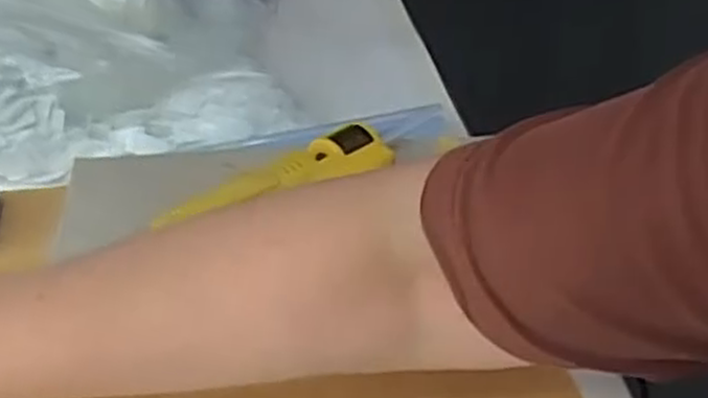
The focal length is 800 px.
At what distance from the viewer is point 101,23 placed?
2.167 feet

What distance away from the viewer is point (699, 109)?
0.234 metres

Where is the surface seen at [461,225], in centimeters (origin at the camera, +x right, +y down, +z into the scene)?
(3.8, 0.9, 28.7)

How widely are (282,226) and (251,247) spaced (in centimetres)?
1.5

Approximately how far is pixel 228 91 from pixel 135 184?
16.8 cm

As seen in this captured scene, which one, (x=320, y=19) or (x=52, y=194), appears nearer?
(x=52, y=194)

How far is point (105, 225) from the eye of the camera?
0.503 meters

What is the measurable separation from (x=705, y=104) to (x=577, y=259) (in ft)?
0.197

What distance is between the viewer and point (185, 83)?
2.246 ft

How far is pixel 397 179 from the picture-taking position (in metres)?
0.325

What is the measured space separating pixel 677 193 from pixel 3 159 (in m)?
0.545

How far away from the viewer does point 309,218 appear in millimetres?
313

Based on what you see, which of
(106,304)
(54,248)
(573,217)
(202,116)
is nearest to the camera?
(573,217)

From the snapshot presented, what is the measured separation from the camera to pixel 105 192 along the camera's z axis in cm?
52.7

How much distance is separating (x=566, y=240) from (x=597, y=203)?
0.017m

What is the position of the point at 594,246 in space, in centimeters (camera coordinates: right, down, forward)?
(7.5, 1.5, 25.2)

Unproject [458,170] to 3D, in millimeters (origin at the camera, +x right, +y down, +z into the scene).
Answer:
(39, -10, 298)

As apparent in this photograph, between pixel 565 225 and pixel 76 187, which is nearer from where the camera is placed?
pixel 565 225

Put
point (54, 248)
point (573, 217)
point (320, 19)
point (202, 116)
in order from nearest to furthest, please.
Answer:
point (573, 217) → point (54, 248) → point (202, 116) → point (320, 19)

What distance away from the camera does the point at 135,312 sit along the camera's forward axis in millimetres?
301

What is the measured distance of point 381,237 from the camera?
0.306m

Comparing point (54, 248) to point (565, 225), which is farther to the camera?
point (54, 248)

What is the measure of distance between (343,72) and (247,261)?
1.825 feet
